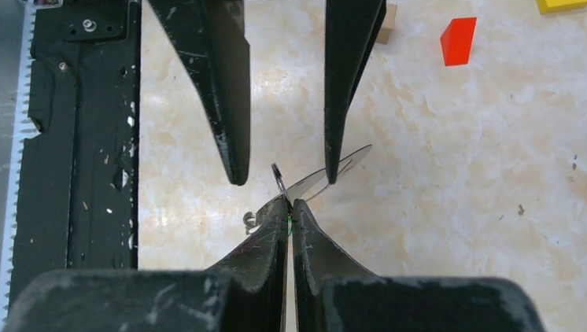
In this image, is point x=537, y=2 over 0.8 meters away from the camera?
No
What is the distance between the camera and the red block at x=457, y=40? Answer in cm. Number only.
34.6
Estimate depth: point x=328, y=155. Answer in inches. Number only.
4.8
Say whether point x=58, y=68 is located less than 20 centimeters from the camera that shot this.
No
